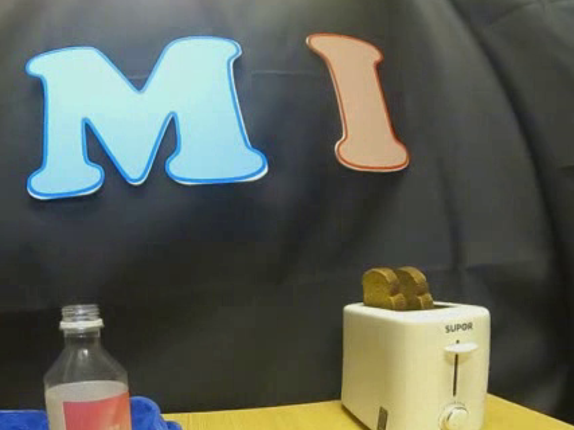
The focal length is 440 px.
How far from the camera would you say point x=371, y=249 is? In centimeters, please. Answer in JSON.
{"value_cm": 68.9}

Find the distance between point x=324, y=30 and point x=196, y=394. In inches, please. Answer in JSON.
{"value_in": 30.5}

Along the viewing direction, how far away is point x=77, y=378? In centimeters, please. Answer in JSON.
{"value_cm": 23.2}

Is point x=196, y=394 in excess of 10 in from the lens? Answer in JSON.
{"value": true}

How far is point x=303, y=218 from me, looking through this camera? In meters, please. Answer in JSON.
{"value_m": 0.666}

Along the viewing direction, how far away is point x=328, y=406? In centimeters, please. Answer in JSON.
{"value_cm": 58.4}

